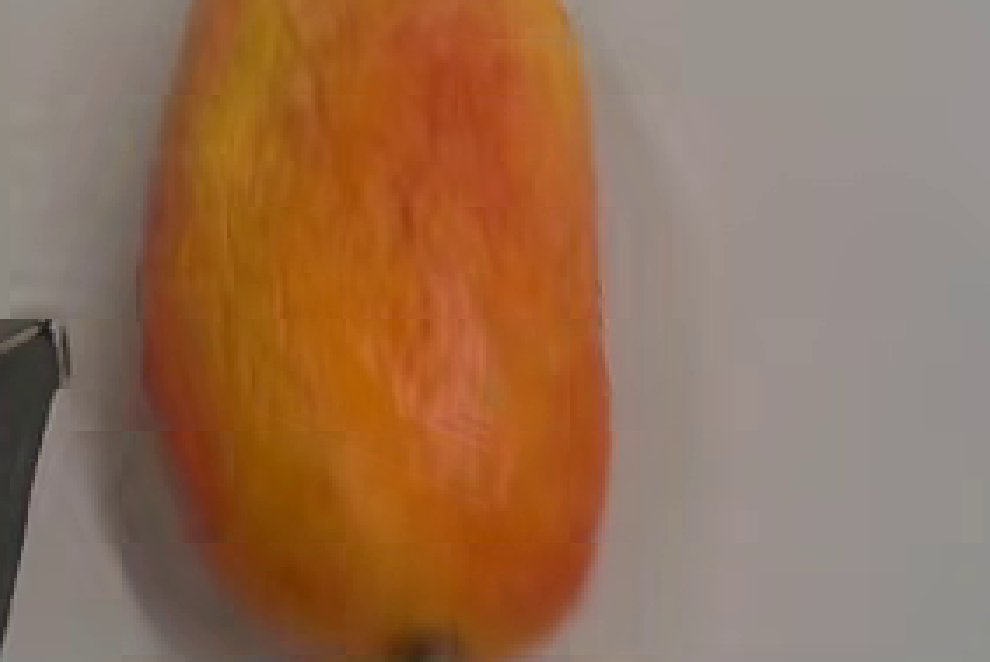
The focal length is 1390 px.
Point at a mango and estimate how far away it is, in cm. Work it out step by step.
Pixel: (369, 271)
Edges: (143, 264), (598, 245)
Size in the image = √((598 - 143)² + (264 - 245)²) = 455 px
Actual size ≈ 5.0 cm
Distance = focal length × actual size / size in the image = 1390 × 5.0 / 455 = 15.3 cm
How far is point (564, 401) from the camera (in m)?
0.142
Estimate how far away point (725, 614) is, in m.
0.163
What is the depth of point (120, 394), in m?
0.172
